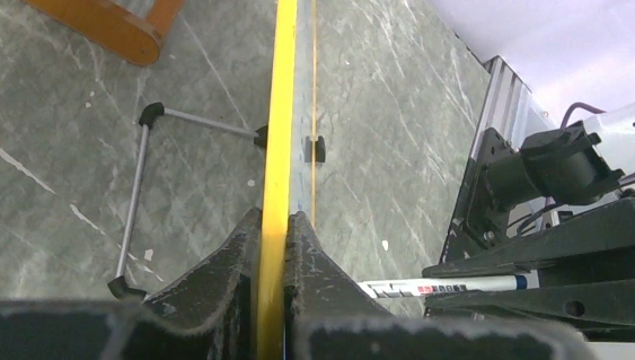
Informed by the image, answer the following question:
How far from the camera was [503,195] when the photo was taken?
62.6cm

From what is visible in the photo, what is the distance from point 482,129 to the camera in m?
0.705

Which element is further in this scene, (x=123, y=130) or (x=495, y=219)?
(x=495, y=219)

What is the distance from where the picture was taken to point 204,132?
0.406 meters

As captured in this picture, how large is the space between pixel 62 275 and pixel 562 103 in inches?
32.41

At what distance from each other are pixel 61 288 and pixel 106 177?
82 millimetres

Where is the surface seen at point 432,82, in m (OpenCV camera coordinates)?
(0.157, -0.133, 0.667)

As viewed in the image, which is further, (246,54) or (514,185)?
(514,185)

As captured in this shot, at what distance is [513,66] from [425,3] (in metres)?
0.207

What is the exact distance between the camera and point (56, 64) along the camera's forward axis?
346mm

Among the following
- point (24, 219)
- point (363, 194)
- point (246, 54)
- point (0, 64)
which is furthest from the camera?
point (363, 194)

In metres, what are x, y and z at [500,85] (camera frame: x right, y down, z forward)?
(0.295, -0.154, 0.792)

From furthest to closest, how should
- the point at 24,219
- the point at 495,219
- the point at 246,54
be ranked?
the point at 495,219 > the point at 246,54 > the point at 24,219

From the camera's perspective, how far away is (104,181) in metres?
0.340

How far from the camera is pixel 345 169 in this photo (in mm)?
501

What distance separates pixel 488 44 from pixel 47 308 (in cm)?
87.8

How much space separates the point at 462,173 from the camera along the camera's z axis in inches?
25.00

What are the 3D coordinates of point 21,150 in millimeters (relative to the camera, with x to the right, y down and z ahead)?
(-195, -19, 311)

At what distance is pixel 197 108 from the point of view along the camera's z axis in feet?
1.346

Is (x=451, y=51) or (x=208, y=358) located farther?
(x=451, y=51)

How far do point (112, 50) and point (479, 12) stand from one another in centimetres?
62.0

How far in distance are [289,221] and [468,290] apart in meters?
0.191

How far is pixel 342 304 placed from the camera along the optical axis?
80mm
